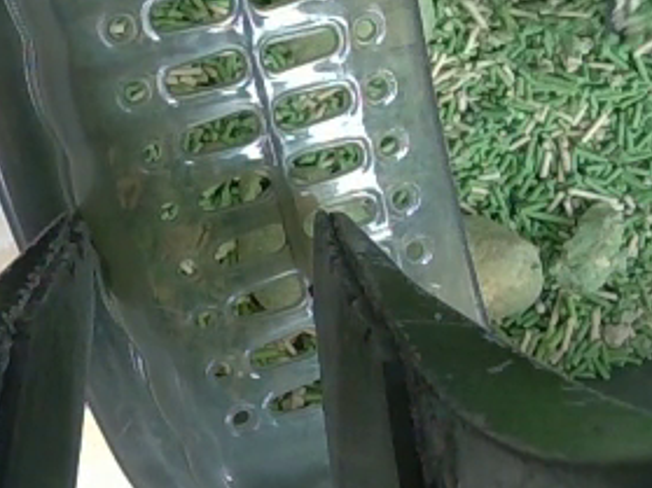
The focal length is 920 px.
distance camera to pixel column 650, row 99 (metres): 0.219
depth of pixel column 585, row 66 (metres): 0.214
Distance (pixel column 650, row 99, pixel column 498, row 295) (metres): 0.058
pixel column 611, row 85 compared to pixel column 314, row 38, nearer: pixel column 314, row 38
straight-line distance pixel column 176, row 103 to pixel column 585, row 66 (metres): 0.116
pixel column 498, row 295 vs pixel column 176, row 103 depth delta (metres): 0.082
